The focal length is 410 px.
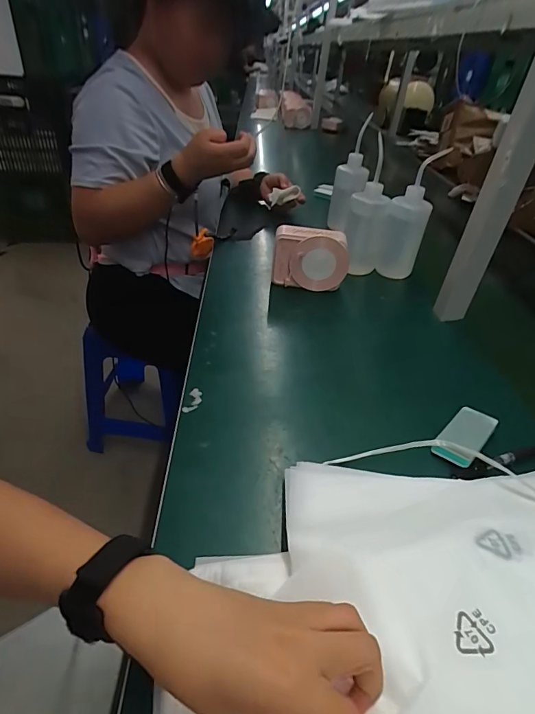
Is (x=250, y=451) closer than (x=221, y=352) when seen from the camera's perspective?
Yes

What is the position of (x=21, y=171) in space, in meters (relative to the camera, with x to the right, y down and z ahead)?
(-1.245, -0.940, 2.055)

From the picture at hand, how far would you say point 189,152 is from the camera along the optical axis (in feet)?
2.308

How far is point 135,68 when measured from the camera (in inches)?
29.80

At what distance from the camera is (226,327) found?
610 millimetres

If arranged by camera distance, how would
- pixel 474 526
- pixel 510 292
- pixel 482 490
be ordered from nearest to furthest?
pixel 474 526
pixel 482 490
pixel 510 292

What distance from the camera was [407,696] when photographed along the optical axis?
237 millimetres

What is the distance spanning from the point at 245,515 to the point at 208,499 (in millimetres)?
40

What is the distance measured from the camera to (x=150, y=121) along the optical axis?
2.551 ft

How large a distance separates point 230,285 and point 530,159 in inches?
18.38

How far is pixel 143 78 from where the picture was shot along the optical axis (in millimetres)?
752

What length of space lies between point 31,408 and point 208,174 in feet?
4.239

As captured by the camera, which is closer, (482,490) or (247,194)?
(482,490)

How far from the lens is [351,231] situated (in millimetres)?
753

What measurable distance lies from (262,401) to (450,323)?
0.387 m

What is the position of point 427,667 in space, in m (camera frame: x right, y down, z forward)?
(0.096, 0.187, 0.244)

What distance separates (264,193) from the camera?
1.080 metres

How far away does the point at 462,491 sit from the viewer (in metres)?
0.387

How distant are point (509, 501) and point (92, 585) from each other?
1.131 ft

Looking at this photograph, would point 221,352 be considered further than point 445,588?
Yes

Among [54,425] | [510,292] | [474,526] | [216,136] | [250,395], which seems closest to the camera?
[474,526]

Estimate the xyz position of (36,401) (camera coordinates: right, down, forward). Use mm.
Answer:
(-907, 174, 1595)

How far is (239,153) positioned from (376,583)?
639 mm
